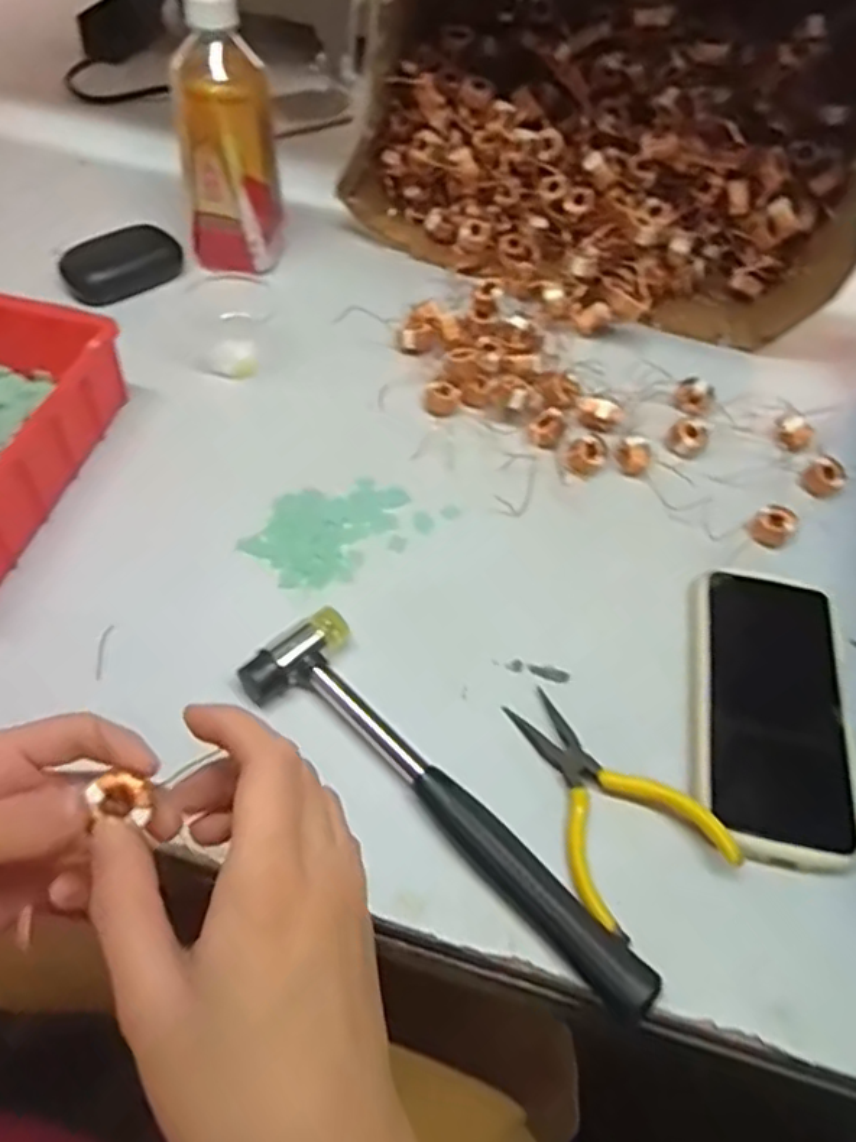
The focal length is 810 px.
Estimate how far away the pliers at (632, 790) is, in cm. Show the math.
Edges: (504, 710), (743, 862)
Physical span parallel to the image plane ~ 13.6 cm
Span in the image = sqrt((743 - 504)**2 + (862 - 710)**2) = 283 px
Distance from the camera = focal length * physical span / span in the image = 810 * 13.6 / 283 = 38.9 cm
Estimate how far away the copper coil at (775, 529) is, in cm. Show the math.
Edges: (789, 509), (756, 543)
Physical span parallel to the image plane ~ 2.9 cm
Span in the image = sqrt((789 - 756)**2 + (543 - 509)**2) = 47 px
Distance from the camera = focal length * physical span / span in the image = 810 * 2.9 / 47 = 50.0 cm
